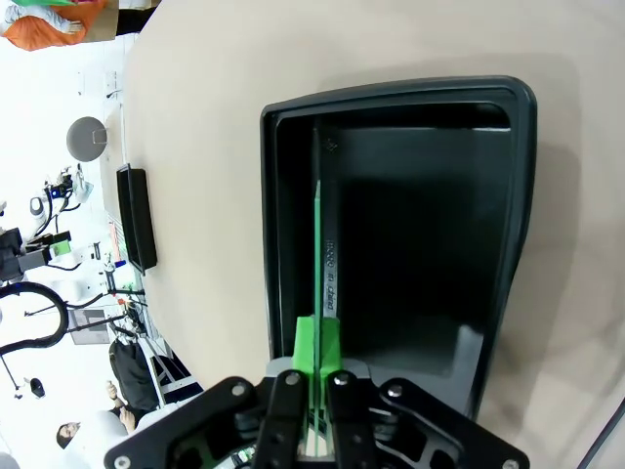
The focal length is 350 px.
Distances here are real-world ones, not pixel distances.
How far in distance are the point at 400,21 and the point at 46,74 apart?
133.90 inches

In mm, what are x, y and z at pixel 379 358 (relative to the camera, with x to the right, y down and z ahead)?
(38, 64, 188)

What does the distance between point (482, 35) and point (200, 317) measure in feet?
1.371

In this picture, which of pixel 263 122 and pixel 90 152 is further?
pixel 90 152

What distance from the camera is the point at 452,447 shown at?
7.6 centimetres

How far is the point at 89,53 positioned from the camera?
2.356 m

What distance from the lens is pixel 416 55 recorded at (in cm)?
13.3

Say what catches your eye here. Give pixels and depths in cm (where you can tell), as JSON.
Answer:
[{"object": "BCB", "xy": [317, 249]}, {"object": "tray", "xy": [390, 92], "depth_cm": 11.6}]

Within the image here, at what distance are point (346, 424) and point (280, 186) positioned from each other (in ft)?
0.437

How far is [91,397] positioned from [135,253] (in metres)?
2.831

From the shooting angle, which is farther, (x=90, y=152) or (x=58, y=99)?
(x=58, y=99)

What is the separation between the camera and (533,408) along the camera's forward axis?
11.8 centimetres

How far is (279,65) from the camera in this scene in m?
0.206

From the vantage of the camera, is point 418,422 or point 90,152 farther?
point 90,152

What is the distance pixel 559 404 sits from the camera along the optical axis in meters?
0.108

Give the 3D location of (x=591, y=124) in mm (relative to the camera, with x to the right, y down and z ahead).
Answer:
(94, -40, 85)

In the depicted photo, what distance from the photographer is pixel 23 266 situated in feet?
1.518

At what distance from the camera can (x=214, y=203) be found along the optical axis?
0.322 meters
